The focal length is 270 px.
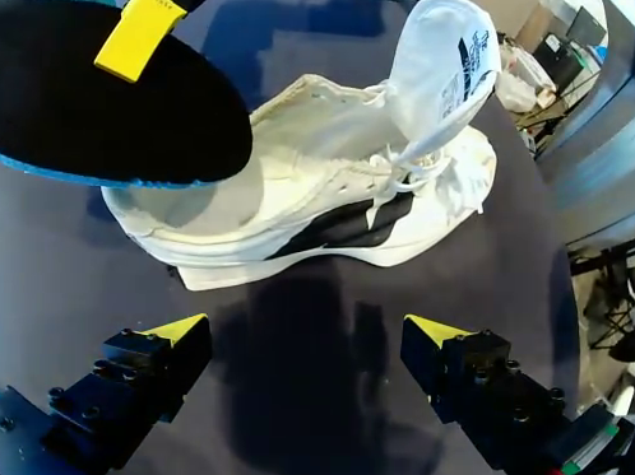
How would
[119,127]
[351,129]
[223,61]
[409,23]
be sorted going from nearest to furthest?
1. [119,127]
2. [409,23]
3. [351,129]
4. [223,61]

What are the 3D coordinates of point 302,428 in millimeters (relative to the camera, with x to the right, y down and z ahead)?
(-10, 151, 173)

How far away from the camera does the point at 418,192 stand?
16.5 cm

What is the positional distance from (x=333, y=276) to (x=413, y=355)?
0.112 m

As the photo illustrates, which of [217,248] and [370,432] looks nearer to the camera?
[217,248]

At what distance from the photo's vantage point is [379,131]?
0.527 feet

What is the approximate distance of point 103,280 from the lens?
18.7 cm

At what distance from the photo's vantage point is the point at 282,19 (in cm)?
30.0

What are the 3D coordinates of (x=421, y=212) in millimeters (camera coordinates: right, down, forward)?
(70, -16, 173)

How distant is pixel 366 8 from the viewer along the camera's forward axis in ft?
1.088

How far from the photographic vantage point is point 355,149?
0.180 metres

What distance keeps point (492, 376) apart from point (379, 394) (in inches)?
6.00

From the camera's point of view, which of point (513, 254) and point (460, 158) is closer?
point (460, 158)

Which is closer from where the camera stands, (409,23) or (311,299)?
(409,23)

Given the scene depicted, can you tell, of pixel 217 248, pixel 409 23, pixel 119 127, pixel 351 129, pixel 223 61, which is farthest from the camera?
pixel 223 61

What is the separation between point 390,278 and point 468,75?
16.3cm

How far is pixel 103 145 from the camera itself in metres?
0.063

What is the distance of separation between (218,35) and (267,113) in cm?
28.5

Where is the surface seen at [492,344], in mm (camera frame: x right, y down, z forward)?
(58, 36, 70)

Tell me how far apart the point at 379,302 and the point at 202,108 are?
0.590 ft

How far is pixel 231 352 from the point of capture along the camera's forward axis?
0.608ft

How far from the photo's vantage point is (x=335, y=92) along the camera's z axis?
124 millimetres

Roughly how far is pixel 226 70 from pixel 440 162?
26.7cm
